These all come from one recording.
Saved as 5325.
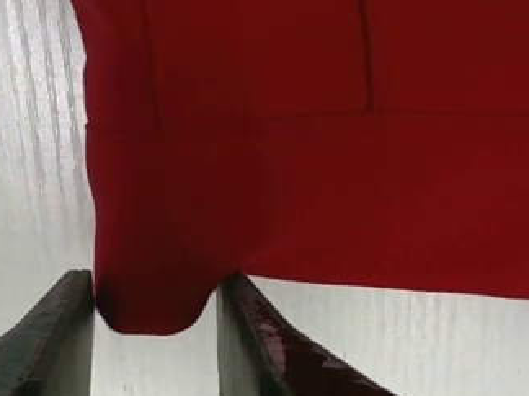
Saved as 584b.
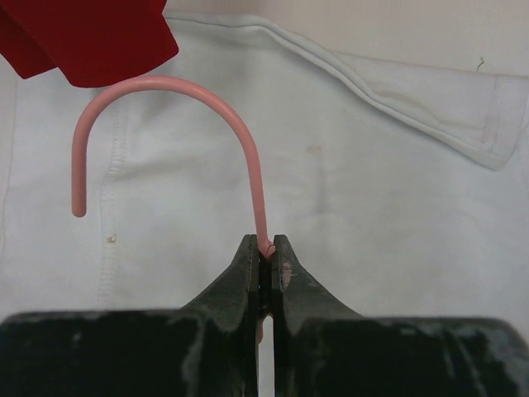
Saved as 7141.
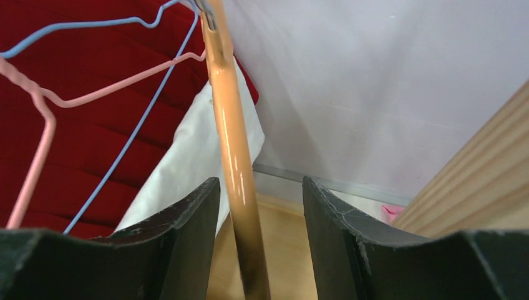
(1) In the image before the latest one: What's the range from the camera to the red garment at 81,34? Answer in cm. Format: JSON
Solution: {"result_cm": 15.1}
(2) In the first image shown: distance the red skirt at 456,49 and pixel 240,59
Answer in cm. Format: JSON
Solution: {"result_cm": 4.3}
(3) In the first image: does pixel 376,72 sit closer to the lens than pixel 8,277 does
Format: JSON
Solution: {"result": true}
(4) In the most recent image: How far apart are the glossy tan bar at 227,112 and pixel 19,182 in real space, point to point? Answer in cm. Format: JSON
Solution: {"result_cm": 23.2}
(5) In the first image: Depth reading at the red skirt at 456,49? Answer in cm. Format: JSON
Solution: {"result_cm": 14.6}
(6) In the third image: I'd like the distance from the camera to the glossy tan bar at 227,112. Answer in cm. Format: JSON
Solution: {"result_cm": 10.6}
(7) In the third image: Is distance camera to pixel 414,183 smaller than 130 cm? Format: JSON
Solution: {"result": true}
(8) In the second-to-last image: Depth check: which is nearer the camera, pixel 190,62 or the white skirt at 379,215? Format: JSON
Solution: {"result": "white skirt at 379,215"}
